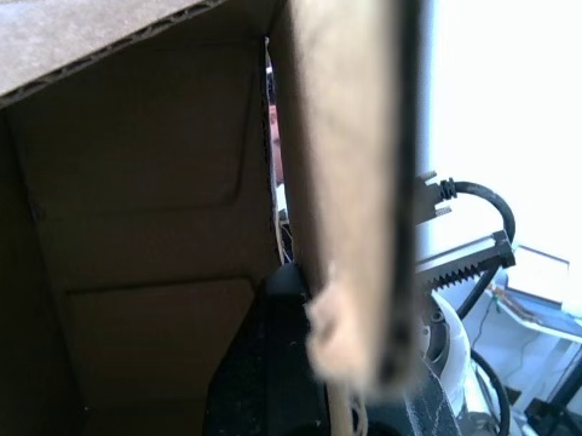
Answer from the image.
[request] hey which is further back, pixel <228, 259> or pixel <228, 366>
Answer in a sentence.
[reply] Of pixel <228, 259> and pixel <228, 366>, the one sitting further away is pixel <228, 259>.
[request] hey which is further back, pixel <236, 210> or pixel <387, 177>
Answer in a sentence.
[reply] Of pixel <236, 210> and pixel <387, 177>, the one sitting further away is pixel <236, 210>.
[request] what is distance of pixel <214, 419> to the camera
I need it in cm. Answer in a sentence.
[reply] From the lens, pixel <214, 419> is about 5.9 cm away.
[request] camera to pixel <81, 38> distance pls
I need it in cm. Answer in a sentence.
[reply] Relative to the camera, pixel <81, 38> sits at a depth of 5.1 cm.
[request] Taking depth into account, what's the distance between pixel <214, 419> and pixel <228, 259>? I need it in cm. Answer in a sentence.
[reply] The real-world distance between pixel <214, 419> and pixel <228, 259> is approximately 7.9 cm.
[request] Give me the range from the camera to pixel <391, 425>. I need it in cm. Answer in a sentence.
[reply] Pixel <391, 425> lies at roughly 6.1 cm from the camera.
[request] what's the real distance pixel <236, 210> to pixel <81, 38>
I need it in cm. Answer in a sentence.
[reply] Measured in 3D, the distance from pixel <236, 210> to pixel <81, 38> is 8.2 cm.
